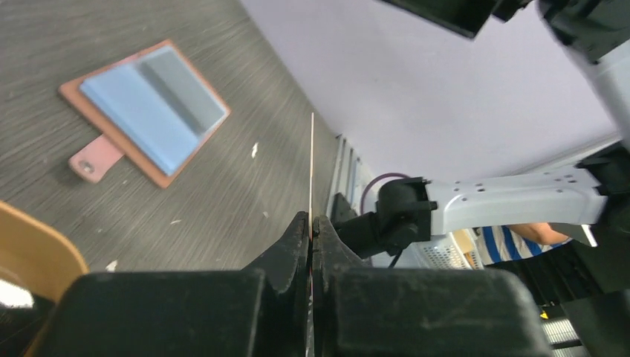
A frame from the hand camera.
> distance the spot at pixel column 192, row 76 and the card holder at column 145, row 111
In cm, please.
9.2 centimeters
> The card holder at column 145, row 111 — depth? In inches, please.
11.0 inches
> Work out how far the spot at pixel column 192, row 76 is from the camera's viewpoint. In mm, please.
353 millimeters
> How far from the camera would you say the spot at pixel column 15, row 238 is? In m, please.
0.153 meters
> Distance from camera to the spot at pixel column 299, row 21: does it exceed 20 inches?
yes
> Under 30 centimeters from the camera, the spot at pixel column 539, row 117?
no
